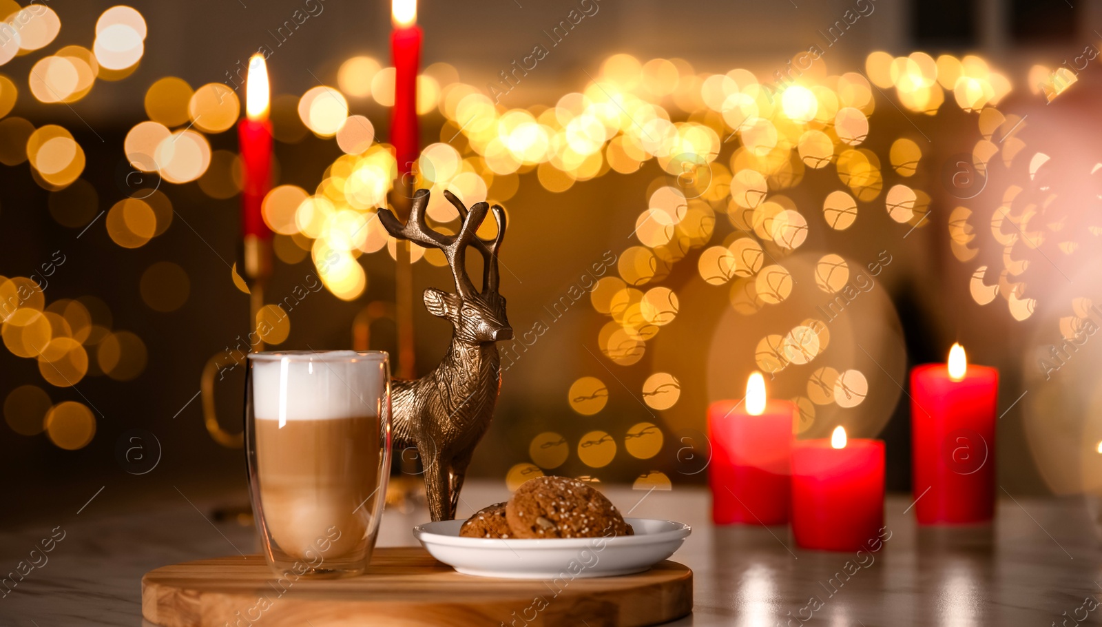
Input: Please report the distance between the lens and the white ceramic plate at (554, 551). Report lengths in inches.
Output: About 35.3in
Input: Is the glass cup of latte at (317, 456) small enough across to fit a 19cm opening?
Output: Yes
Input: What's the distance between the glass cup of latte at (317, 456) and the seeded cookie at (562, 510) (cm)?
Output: About 14.4cm
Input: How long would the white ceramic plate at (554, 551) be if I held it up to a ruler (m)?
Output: About 0.141m
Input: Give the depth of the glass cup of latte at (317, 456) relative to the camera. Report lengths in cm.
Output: About 92.3cm
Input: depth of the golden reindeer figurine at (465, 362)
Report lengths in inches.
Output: About 40.9in
